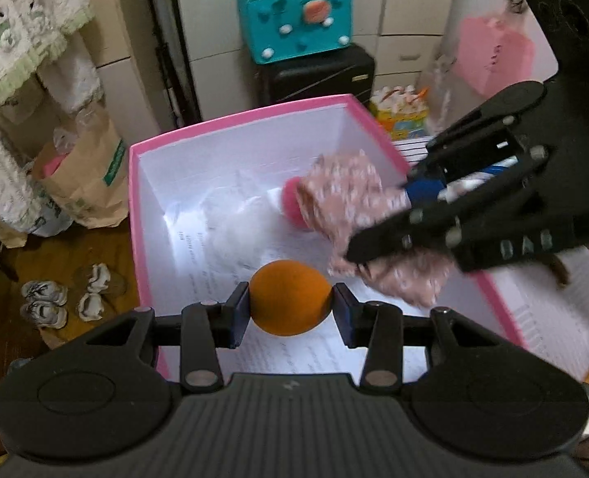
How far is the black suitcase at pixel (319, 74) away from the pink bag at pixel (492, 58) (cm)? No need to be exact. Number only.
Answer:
62
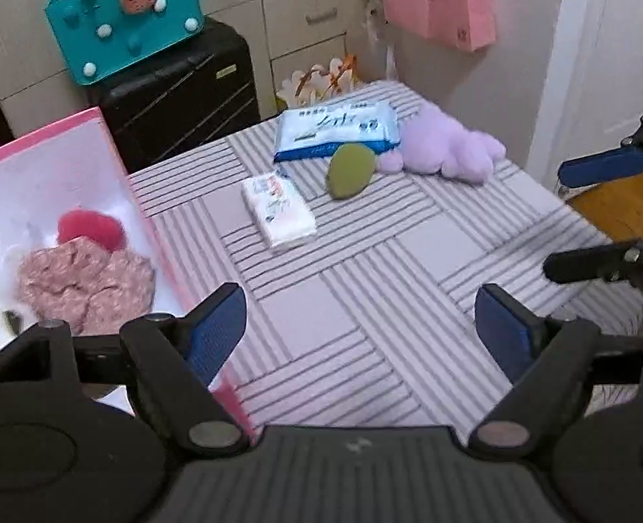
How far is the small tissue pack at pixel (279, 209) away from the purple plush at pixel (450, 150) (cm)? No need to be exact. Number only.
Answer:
17
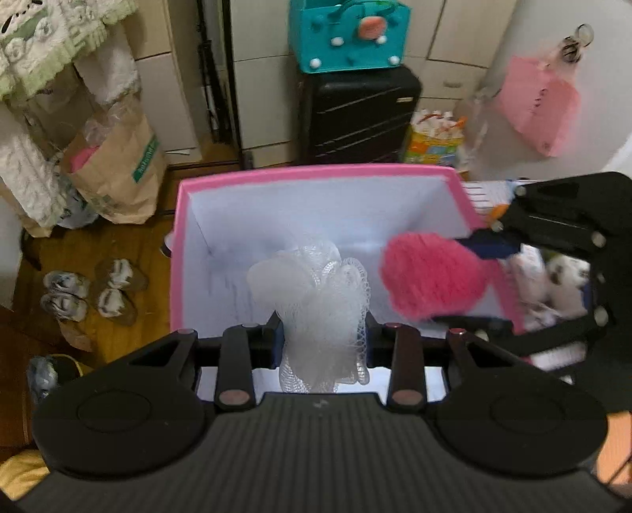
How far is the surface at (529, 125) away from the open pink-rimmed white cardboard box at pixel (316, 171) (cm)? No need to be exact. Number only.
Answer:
100
